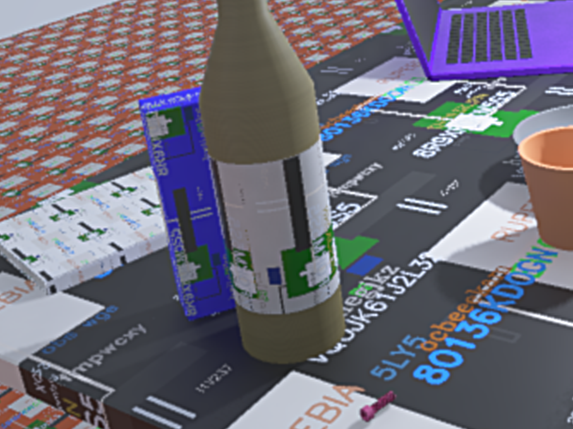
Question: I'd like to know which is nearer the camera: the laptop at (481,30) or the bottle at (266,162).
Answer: The bottle.

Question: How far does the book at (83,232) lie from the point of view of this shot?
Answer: Around 847 millimeters.

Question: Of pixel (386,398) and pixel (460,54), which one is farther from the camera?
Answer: Pixel (460,54).

